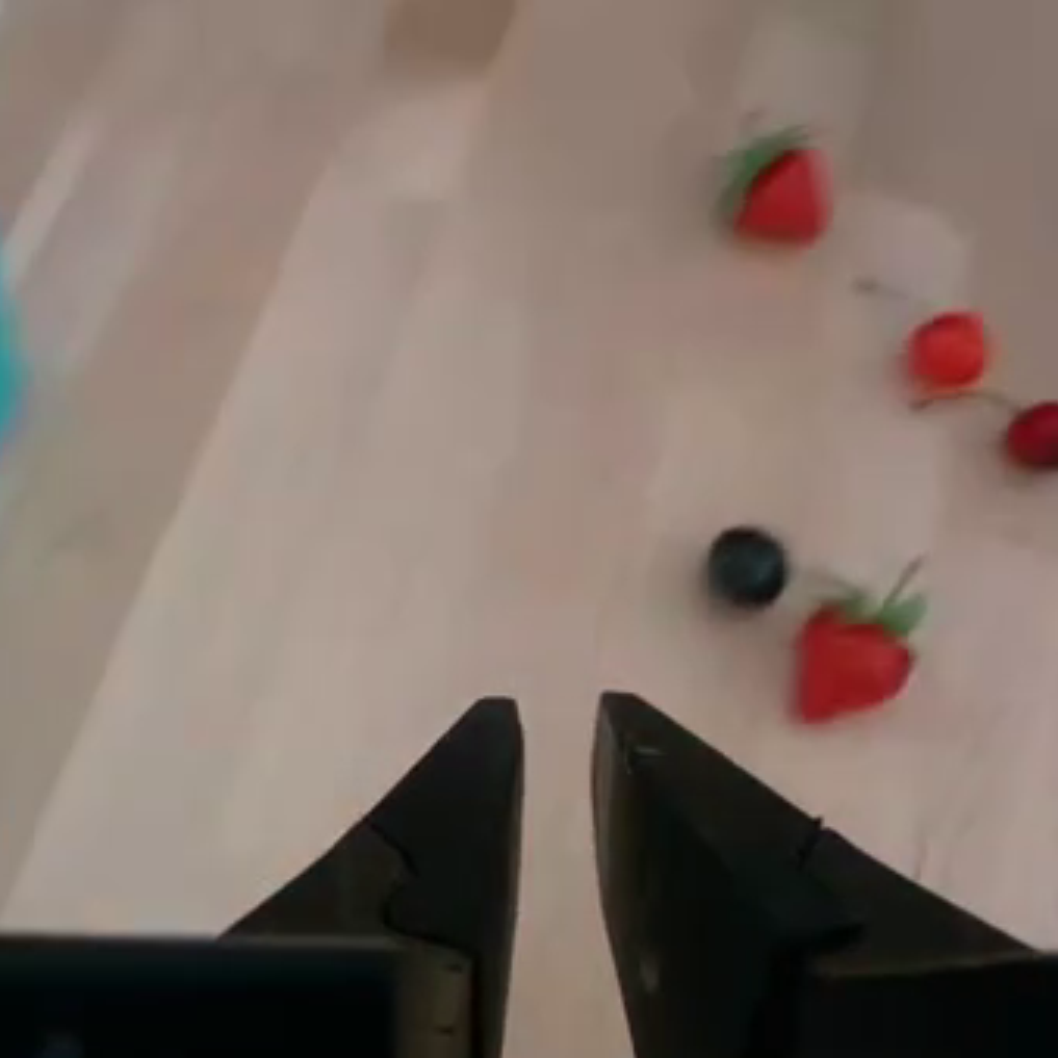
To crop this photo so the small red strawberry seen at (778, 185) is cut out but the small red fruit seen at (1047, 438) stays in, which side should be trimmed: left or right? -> Left
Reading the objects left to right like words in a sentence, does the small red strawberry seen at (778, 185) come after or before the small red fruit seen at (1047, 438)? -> Before
